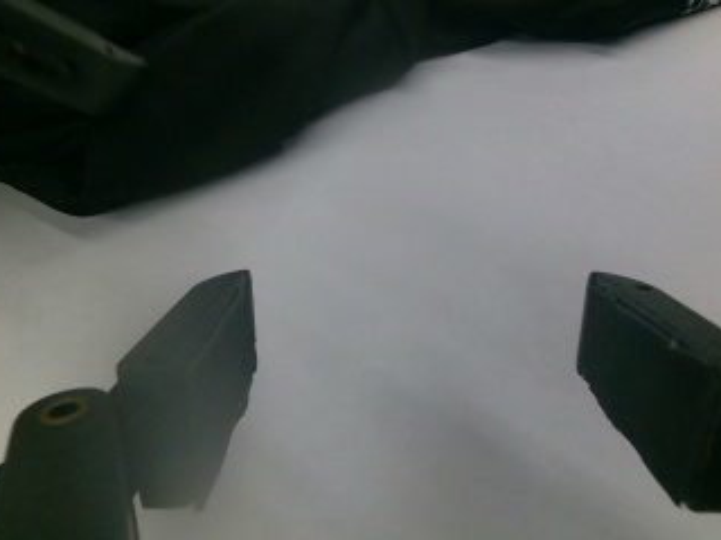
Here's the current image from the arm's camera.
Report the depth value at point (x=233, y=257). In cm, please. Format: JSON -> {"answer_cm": 17.5}
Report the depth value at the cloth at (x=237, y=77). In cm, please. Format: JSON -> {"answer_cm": 18.3}
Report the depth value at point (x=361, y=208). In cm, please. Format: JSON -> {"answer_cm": 18.7}
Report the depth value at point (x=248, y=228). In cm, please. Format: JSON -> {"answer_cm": 18.3}
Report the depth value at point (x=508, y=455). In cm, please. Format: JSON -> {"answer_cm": 13.2}
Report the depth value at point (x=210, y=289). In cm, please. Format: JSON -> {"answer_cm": 9.1}
